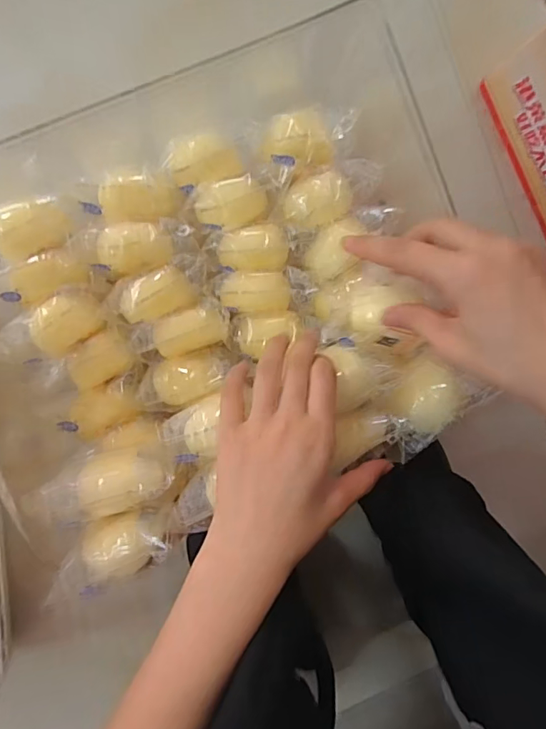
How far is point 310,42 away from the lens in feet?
1.203

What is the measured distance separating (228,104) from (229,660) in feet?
1.256

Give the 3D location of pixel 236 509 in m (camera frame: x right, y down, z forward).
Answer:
(-0.020, 0.081, 0.271)

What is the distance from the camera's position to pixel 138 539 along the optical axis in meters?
0.320

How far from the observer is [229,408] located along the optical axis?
0.993 ft

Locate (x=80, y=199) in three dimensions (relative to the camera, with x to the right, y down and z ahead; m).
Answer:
(-0.140, -0.120, 0.352)

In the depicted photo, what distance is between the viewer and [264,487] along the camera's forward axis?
0.897ft

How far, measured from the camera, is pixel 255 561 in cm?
26.0

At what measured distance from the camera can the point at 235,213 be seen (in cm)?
37.1

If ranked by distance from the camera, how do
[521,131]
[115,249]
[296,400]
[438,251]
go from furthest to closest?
[521,131], [115,249], [296,400], [438,251]

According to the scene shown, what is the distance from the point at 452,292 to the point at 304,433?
112 millimetres

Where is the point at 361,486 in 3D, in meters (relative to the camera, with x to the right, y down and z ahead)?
(0.058, 0.079, 0.313)

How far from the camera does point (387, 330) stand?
1.055 feet

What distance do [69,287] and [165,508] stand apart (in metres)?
0.176

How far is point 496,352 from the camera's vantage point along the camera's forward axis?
0.239 meters

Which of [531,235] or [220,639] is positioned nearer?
[220,639]

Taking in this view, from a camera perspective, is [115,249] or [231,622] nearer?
[231,622]

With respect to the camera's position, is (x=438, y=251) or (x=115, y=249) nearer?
(x=438, y=251)

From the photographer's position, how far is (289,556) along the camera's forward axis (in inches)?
10.56

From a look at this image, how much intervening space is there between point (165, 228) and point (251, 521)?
0.216 meters

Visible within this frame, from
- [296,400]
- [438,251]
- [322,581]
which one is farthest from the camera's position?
[322,581]

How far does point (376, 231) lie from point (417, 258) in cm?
12.9

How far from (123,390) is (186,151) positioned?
18.9 centimetres
